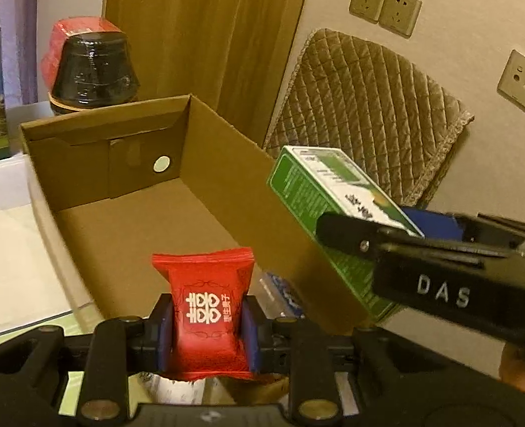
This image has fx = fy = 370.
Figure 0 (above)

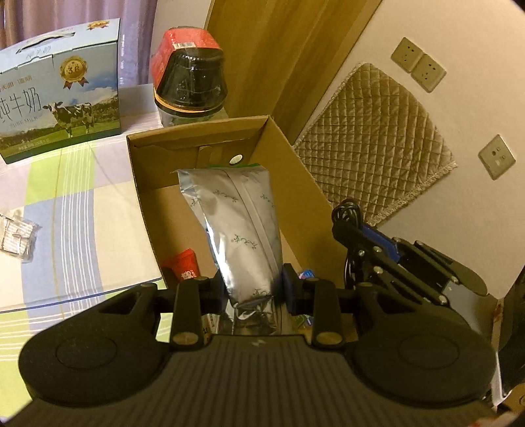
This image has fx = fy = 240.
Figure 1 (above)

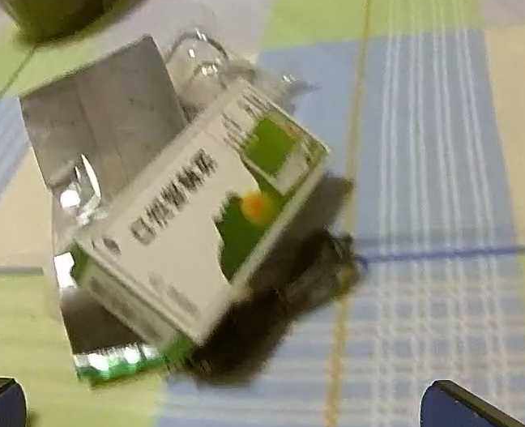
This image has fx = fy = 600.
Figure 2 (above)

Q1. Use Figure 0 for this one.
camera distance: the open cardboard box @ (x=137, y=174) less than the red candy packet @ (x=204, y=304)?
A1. nope

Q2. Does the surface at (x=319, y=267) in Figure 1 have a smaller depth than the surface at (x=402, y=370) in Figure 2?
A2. nope

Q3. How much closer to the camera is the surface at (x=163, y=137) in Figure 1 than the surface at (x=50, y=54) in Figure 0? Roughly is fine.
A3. 17 cm

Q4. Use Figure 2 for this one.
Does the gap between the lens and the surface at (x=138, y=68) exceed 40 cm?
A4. nope

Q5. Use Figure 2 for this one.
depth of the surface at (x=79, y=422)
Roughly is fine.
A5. 21 cm

